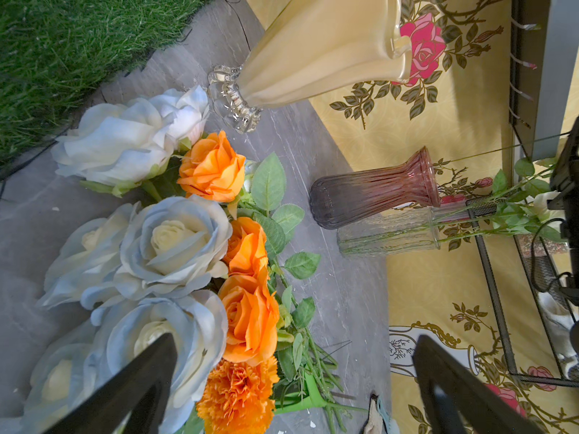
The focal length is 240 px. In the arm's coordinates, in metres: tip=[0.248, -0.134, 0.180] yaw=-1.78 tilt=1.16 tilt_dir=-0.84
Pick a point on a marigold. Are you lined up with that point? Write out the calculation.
Marigold: pixel (235, 405)
Where the gripper would land if lowered straight down: (113, 328)
Gap right in the image ≈ 0.079 m
Gap up in the image ≈ -0.057 m
Image right, in the arm's axes = (cos(yaw), sin(yaw)) = (cos(-1.78), sin(-1.78)) = (-0.208, -0.978)
Image up, in the arm's axes = (-sin(yaw), cos(yaw)) = (0.978, -0.208)
Move = gap right × image right + gap up × image up = 0.079 × (-0.208, -0.978) + (-0.057) × (0.978, -0.208) = (-0.072, -0.065) m
Goal = tip + move = (0.248, -0.134) + (-0.072, -0.065) = (0.176, -0.199) m
Length of the move = √((-0.072)² + (-0.065)²) = 0.097 m
Lined up (within 0.02 m)? 0.097 ≥ 0.02, so no
